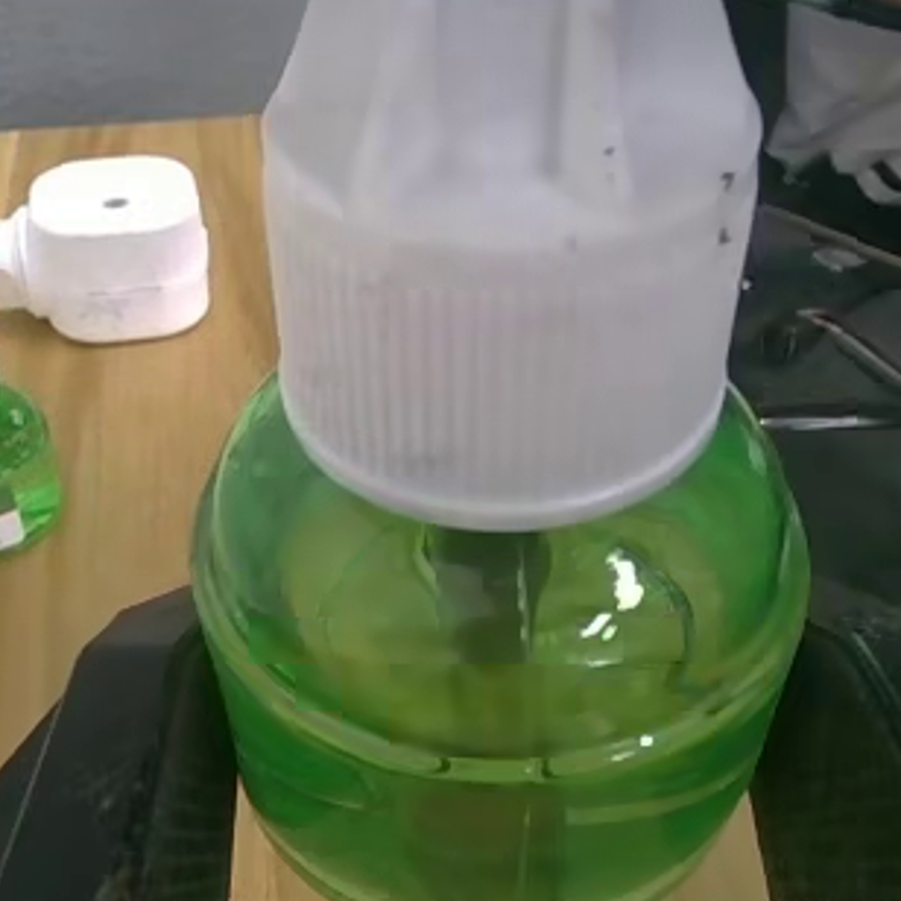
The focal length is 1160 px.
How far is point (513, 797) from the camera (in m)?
0.07
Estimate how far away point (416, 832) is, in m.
0.07
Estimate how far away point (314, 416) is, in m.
0.06
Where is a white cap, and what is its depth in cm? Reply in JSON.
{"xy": [516, 121], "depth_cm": 5.4}
